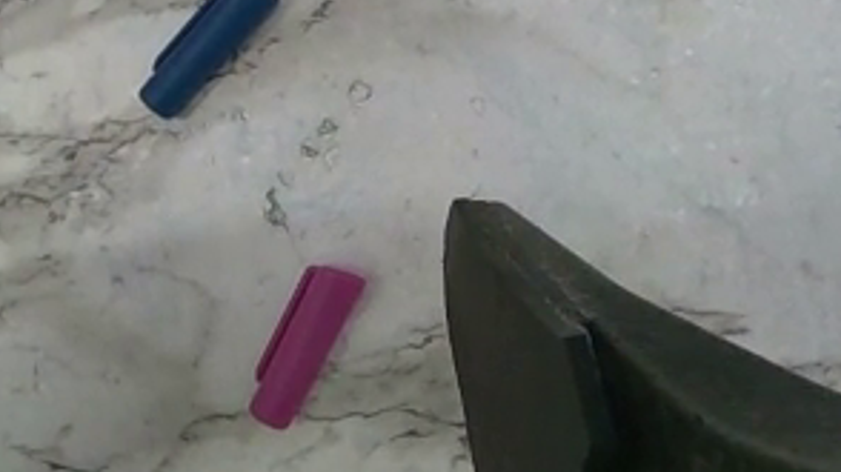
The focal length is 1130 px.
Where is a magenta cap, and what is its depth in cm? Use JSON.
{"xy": [327, 293], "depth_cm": 26.5}
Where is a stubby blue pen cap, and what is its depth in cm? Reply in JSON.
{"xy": [238, 7], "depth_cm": 27.3}
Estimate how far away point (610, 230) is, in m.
0.257
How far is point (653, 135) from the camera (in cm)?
25.6
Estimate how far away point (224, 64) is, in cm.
28.5
